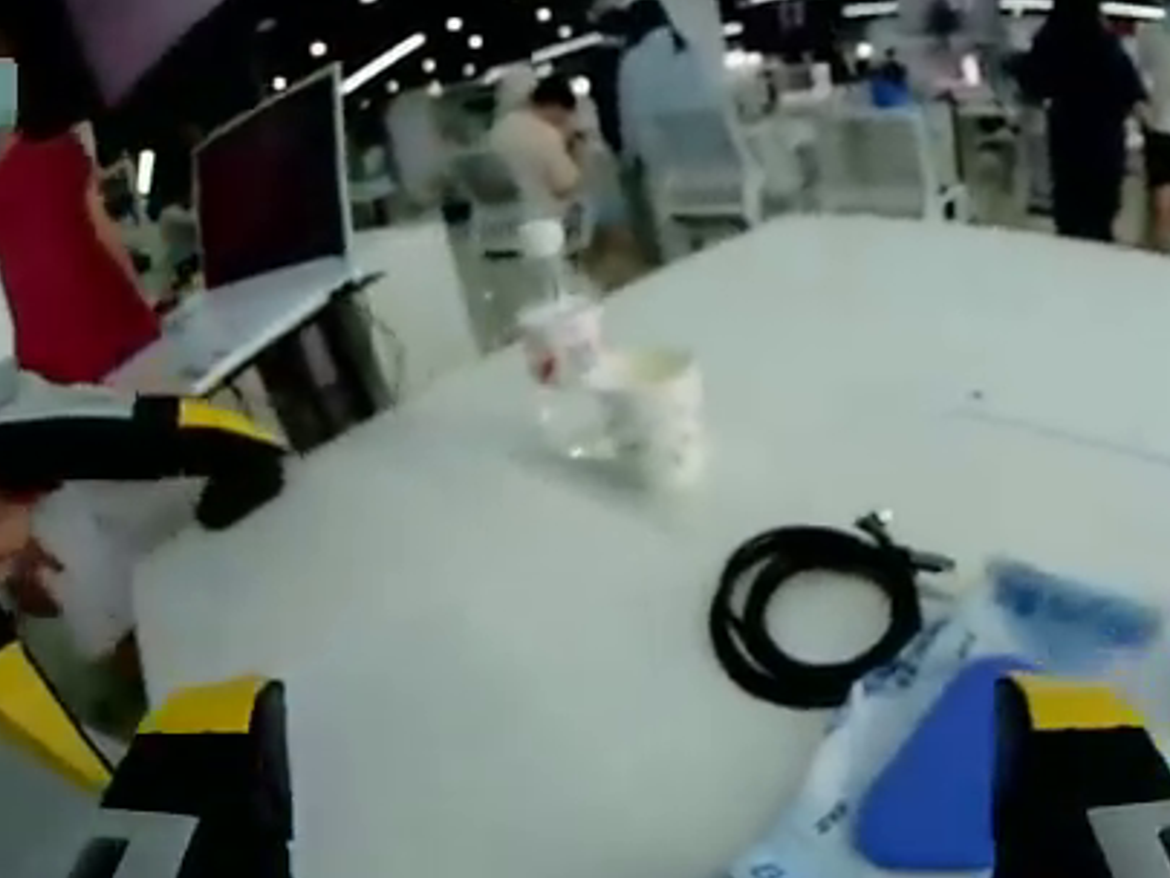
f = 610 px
If a fog effect that thickens with distance were added to this image, which of the paper cup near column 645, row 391 or the monitor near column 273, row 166 would stay more clearly visible?

the paper cup

At a constant speed, which of the monitor or the paper cup would the camera reach sooner if heading straight for it?

the paper cup

Suppose the monitor gets towed away from the bottle near column 556, row 319. Which side of the monitor is at the front, left or right?

left

In the horizontal range covered by the monitor and the bottle near column 556, row 319, is the bottle near column 556, row 319 at the right or left end?

right

Trimming the image from the top edge downward, which of the monitor or the bottle near column 556, row 319 stays visible longer?

the bottle

Picture a shutter sliding down over the image from the top. Which gets covered first: the bottle near column 556, row 319 or the monitor?

the monitor

